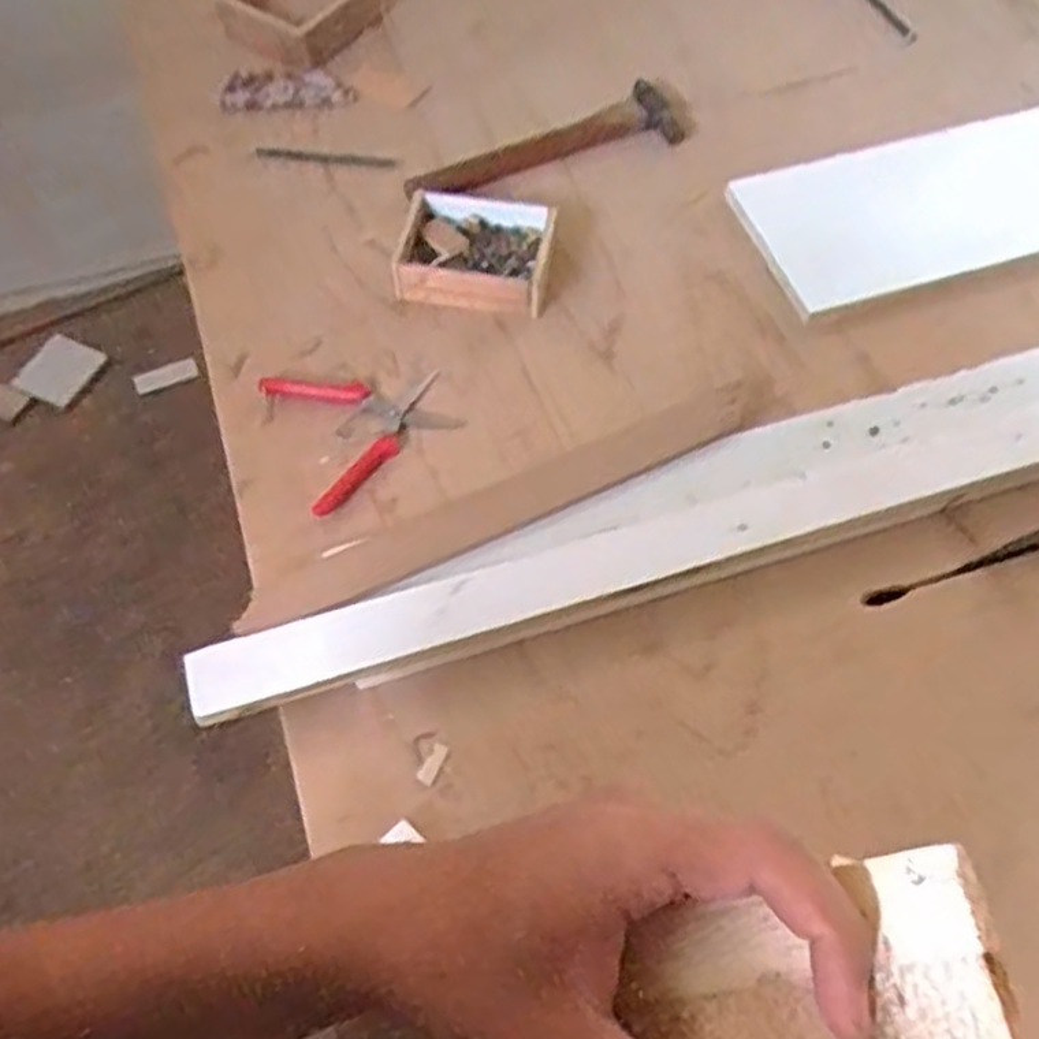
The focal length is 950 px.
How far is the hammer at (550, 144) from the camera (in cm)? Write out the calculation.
Edge pixels: (403, 184), (690, 121)
Real size across the line of sight ~ 30.9 cm
Size in the image = sqrt((690 - 403)**2 + (184 - 121)**2) = 294 px
Distance = focal length * real size / size in the image = 950 * 30.9 / 294 = 99.8 cm
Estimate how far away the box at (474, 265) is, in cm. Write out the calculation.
Edge pixels: (397, 243), (550, 262)
Real size across the line of sight ~ 14.8 cm
Size in the image = sqrt((550 - 397)**2 + (262 - 243)**2) = 154 px
Distance = focal length * real size / size in the image = 950 * 14.8 / 154 = 91.3 cm
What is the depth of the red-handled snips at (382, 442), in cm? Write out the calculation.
Edge pixels: (259, 382), (461, 423)
Real size across the line of sight ~ 18.2 cm
Size in the image = sqrt((461 - 259)**2 + (423 - 382)**2) = 206 px
Distance = focal length * real size / size in the image = 950 * 18.2 / 206 = 83.9 cm
